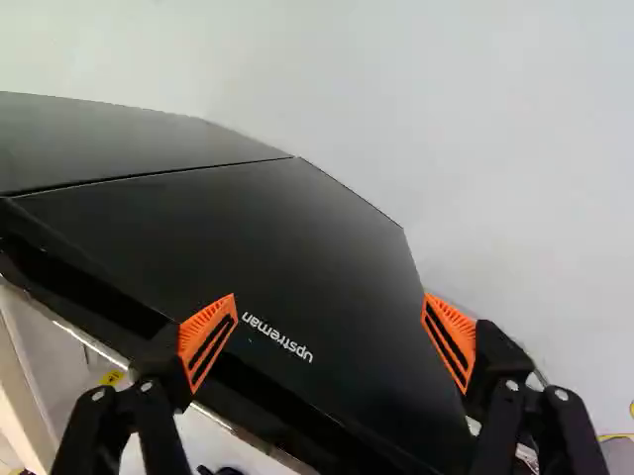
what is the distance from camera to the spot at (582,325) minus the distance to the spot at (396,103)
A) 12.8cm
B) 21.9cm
A

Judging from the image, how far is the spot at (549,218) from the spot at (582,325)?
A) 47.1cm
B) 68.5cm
A

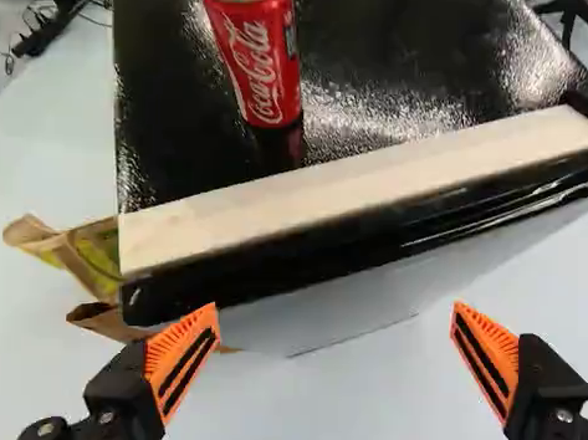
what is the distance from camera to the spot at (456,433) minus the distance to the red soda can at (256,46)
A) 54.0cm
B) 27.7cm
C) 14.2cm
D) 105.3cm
A

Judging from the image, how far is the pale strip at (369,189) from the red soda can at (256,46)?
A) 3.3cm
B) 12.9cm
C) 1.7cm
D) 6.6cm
B

